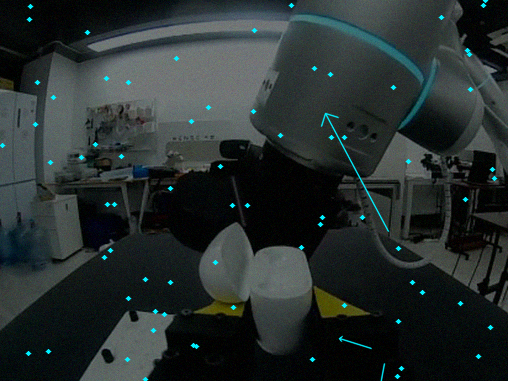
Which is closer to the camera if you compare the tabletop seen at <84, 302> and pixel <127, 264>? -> the tabletop seen at <84, 302>
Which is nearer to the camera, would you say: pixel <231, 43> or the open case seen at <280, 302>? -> the open case seen at <280, 302>
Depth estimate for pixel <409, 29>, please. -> roughly 99 millimeters
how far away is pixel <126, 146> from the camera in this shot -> roughly 3102 millimeters
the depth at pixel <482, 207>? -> roughly 2347 millimeters
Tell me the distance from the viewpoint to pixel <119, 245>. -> roughly 568 millimeters
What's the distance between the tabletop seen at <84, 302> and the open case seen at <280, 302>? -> roughly 366 millimeters
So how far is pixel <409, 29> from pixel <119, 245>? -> roughly 660 millimeters
